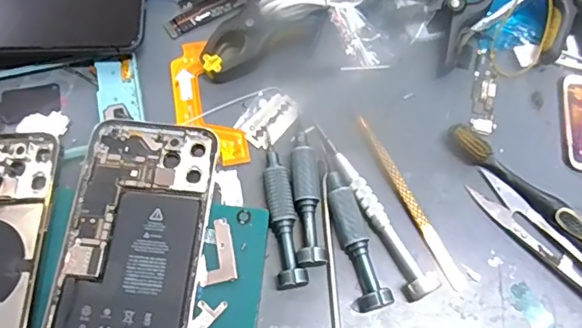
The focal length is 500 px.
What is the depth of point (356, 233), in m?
0.29
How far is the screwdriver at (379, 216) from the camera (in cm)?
30.4
